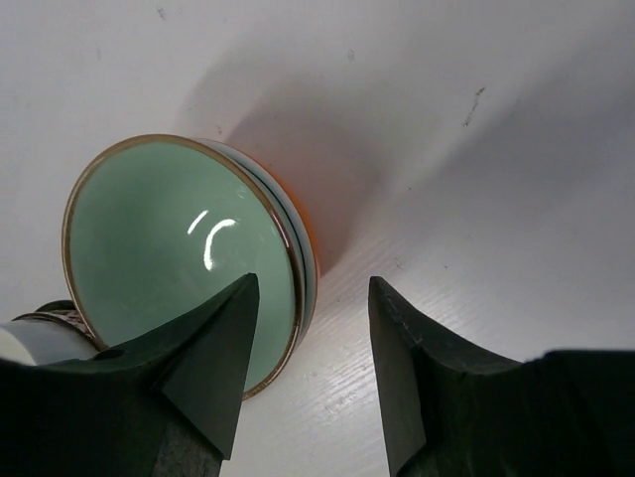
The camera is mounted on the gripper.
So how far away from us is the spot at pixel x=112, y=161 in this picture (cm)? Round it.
Approx. 16 centimetres

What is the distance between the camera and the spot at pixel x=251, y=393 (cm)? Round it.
Approx. 16 centimetres

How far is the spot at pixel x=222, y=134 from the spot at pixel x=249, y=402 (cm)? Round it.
Approx. 17 centimetres

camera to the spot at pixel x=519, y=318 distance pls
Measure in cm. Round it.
Approx. 19 centimetres

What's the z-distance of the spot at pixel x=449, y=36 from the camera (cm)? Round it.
Approx. 17 centimetres

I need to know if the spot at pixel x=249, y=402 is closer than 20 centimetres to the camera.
No

